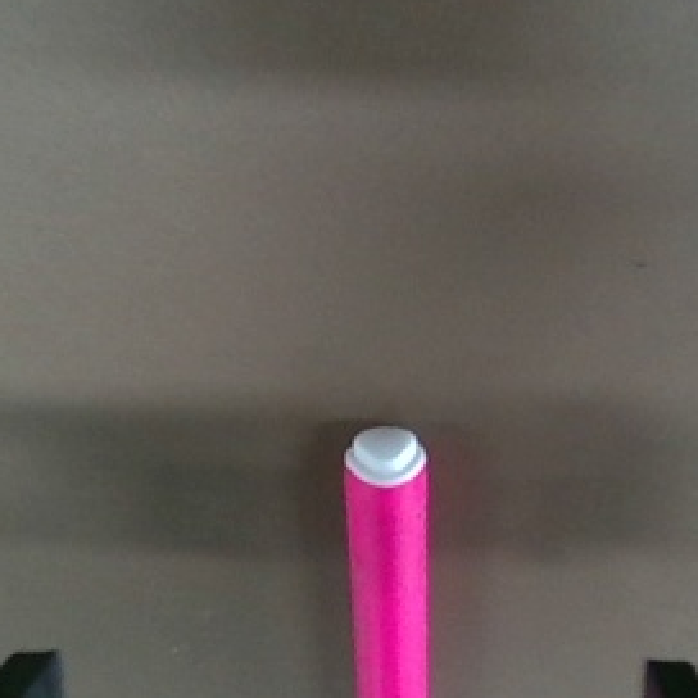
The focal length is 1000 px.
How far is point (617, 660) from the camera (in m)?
0.221
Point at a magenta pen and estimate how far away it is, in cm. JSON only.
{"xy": [383, 458], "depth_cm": 18.9}
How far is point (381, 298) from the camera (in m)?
0.183
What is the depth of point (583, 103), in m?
0.168
